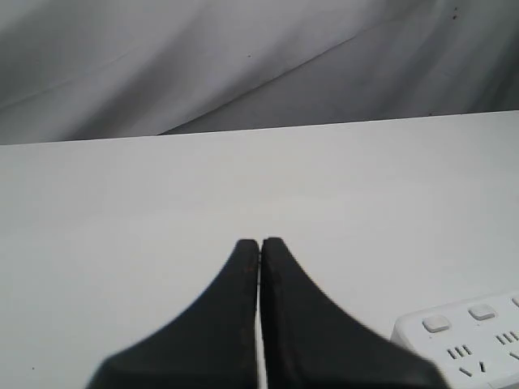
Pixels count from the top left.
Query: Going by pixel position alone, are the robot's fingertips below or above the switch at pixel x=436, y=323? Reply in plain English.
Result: The robot's fingertips appear above the switch at pixel x=436, y=323 in the picture.
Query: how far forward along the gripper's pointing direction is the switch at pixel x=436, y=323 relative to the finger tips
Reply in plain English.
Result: Counting only the direction the gripper points, the switch at pixel x=436, y=323 is ahead of the jaw tips by 0.131 m.
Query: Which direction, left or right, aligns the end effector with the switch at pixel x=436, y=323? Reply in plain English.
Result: Relative to the end effector, the switch at pixel x=436, y=323 falls on the right.
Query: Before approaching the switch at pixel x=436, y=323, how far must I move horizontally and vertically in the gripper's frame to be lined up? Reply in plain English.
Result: Aligning the claw with the switch at pixel x=436, y=323 in the gripper's frame takes 0.125 m right and 0.127 m down.
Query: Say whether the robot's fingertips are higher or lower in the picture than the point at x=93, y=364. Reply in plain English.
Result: In the picture, the robot's fingertips appear higher than the point at x=93, y=364.
